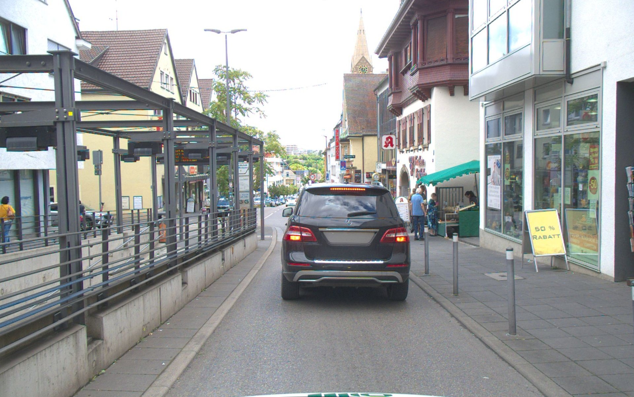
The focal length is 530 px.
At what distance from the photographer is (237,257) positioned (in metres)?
11.8

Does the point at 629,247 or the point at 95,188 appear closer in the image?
the point at 629,247

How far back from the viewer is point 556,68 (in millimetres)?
10125

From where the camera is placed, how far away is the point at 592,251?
1032 centimetres

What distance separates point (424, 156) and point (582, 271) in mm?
13929

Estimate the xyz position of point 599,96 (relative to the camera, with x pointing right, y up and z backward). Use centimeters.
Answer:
(473, 160, -908)

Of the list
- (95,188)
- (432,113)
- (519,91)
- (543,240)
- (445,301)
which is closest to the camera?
(445,301)

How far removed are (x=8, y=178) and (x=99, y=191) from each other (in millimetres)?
17784

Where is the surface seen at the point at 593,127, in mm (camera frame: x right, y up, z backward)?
(4762, 1123, -9343)

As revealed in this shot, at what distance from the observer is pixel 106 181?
37.8 meters

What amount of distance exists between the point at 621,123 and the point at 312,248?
5.39m

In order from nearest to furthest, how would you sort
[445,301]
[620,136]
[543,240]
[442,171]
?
[445,301]
[620,136]
[543,240]
[442,171]

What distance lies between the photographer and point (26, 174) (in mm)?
21799

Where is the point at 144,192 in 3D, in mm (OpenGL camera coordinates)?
(-12550, 190, -37724)

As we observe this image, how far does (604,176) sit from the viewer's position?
9.01 metres

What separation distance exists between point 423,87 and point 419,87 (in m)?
0.16

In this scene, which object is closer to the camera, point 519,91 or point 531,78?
point 531,78

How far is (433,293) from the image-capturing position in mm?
8570

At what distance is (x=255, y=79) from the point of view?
2503cm

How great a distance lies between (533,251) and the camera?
10700 millimetres

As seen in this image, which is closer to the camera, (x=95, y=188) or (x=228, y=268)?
(x=228, y=268)

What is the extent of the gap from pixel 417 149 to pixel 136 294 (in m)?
20.3

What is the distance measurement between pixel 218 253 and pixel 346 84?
52214 mm
